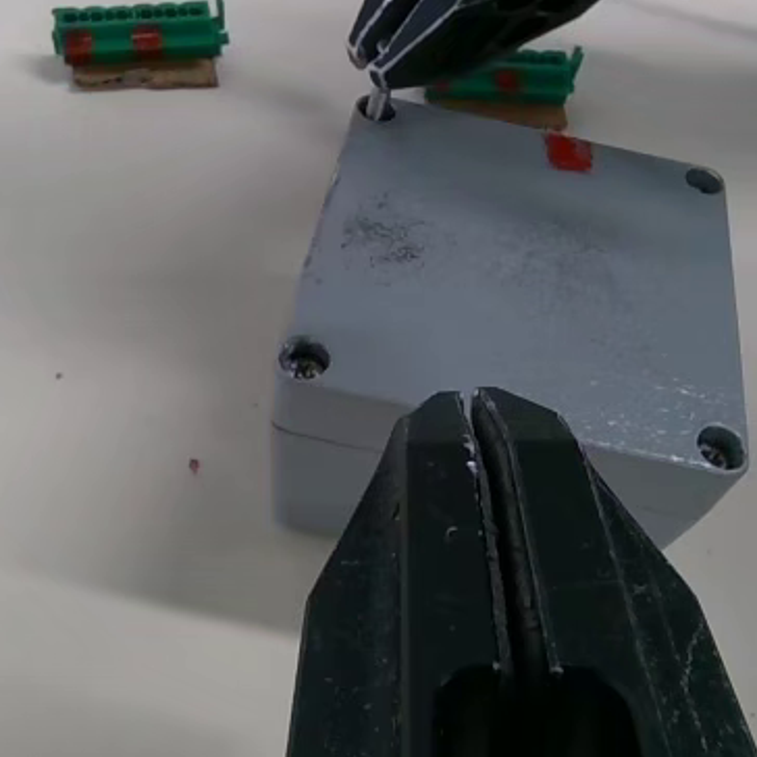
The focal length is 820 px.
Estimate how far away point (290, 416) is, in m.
0.121
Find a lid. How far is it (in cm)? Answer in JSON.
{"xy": [527, 281], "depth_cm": 12.9}
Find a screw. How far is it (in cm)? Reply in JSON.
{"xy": [379, 100], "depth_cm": 14.3}
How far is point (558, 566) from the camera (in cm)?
6.2
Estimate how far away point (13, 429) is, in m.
0.154
